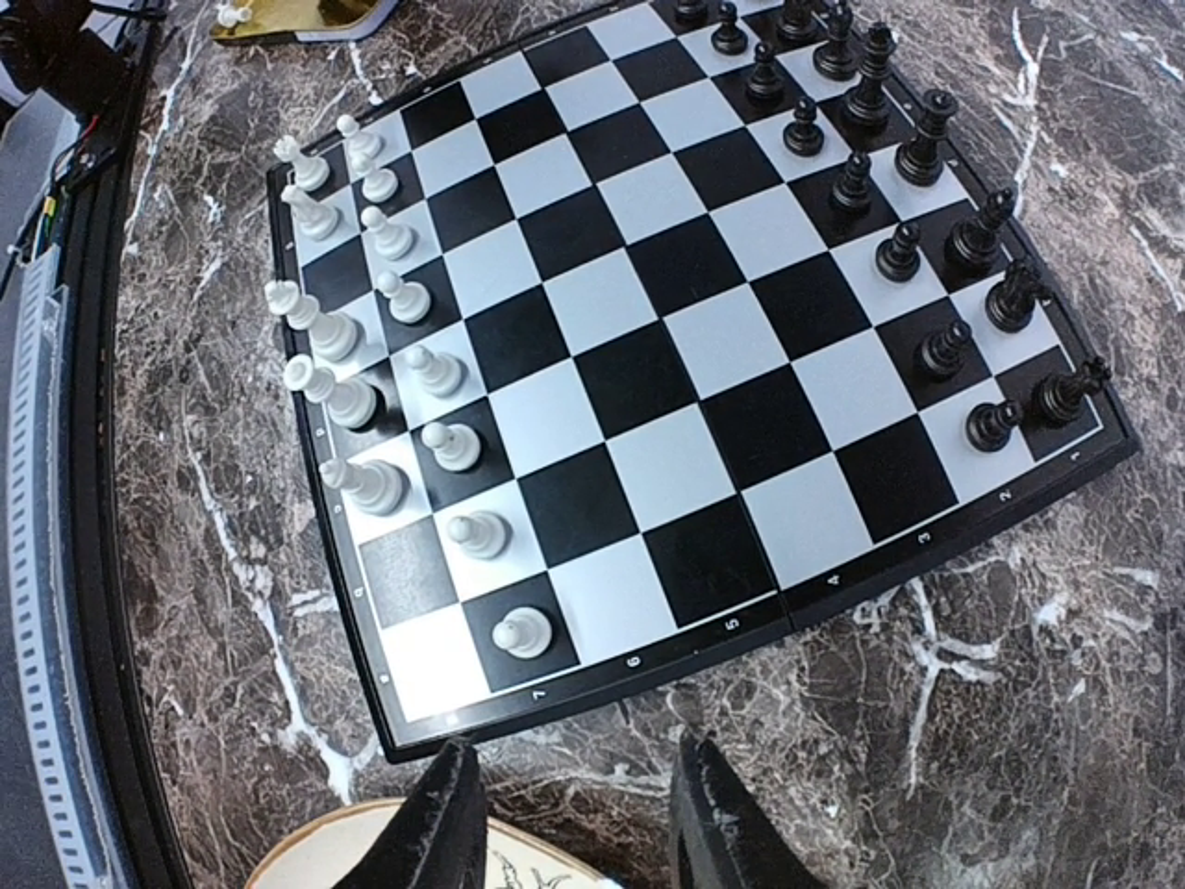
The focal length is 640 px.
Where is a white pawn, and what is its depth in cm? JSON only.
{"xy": [454, 445], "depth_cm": 20.3}
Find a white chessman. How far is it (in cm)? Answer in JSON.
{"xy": [373, 482], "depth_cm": 20.6}
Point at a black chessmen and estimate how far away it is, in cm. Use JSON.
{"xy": [919, 165], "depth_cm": 19.0}
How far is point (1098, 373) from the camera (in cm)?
14.2
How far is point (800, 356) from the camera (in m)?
0.194
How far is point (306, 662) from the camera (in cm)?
22.6
